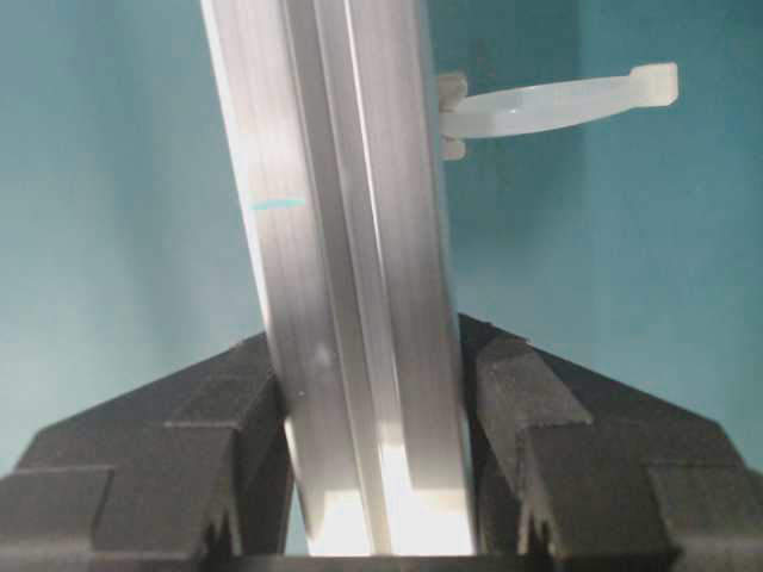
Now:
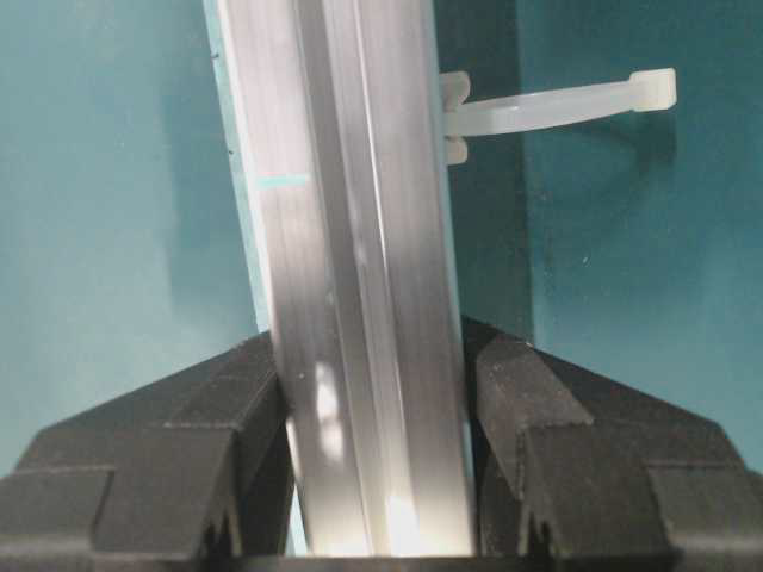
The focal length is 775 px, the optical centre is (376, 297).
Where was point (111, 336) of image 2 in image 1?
[198, 158]
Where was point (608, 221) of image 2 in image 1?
[524, 72]
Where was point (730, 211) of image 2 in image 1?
[604, 64]
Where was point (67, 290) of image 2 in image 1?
[169, 126]
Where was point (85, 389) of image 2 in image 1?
[181, 195]
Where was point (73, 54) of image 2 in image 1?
out of view
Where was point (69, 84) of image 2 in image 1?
out of view
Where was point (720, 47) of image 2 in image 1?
out of view
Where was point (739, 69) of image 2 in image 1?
out of view
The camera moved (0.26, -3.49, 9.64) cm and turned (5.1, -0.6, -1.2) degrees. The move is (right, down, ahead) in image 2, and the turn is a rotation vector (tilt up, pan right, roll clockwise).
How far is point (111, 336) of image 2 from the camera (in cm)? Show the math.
In image 1: (198, 158)
Lens distortion: small
Corrected for the turn = (198, 158) rotated by (-5.1, 0.6, 1.2) degrees = (211, 225)
Parallax in y = 225 - 336 = -111 px
Pixels from centre = 225 - 297 = -72 px
Depth = (focal length * move down - pixels from centre * move ahead) / parallax = (775 * (-3.49) - (-72) * 9.64) / (-111) = (-2704.75 - (-694.08)) / (-111) = -2010.67 / (-111) = 18.1 cm
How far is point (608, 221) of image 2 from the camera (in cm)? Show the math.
In image 1: (524, 72)
Lens distortion: small
Corrected for the turn = (524, 72) rotated by (-5.1, 0.6, 1.2) degrees = (533, 148)
Parallax in x = 533 - 608 = -75 px
Pixels from centre = 533 - 376 = 157 px
Depth = (focal length * move right - pixels from centre * move ahead) / parallax = (775 * 0.26 - 157 * 9.64) / (-75) = (201.5 - 1513.48) / (-75) = -1311.98 / (-75) = 17.5 cm
